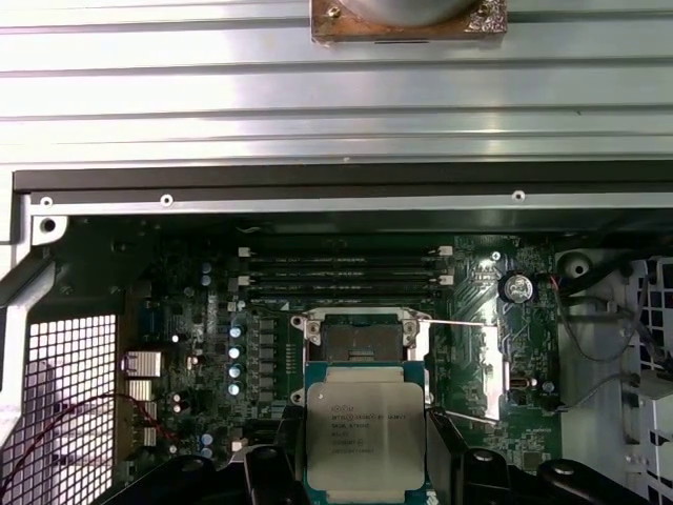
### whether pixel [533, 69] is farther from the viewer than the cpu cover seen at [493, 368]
yes

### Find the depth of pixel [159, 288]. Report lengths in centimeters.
31.5

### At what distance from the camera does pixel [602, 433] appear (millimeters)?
310

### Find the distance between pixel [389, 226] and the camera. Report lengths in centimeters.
29.4

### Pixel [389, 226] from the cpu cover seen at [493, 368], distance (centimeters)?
11.5

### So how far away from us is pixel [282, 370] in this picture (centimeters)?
30.8

